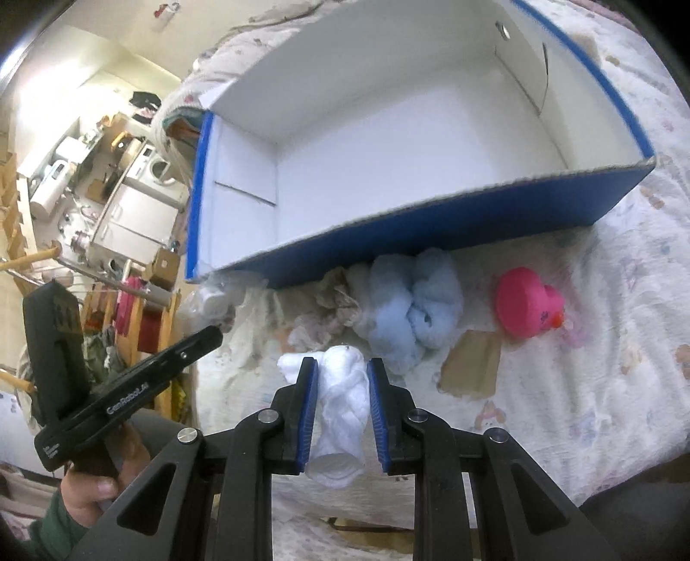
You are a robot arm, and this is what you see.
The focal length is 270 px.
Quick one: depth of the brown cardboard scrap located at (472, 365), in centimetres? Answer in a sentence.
The brown cardboard scrap located at (472, 365) lies at roughly 16.2 centimetres from the camera.
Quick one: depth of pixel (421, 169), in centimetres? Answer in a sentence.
Pixel (421, 169) lies at roughly 21.3 centimetres from the camera.
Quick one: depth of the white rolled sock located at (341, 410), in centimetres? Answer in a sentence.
The white rolled sock located at (341, 410) lies at roughly 10.0 centimetres from the camera.
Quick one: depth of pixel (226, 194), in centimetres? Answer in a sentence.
Pixel (226, 194) lies at roughly 25.2 centimetres from the camera.
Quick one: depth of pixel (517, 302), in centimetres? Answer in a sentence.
Pixel (517, 302) lies at roughly 13.5 centimetres from the camera.
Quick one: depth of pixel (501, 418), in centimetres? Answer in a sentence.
Pixel (501, 418) lies at roughly 13.9 centimetres from the camera.
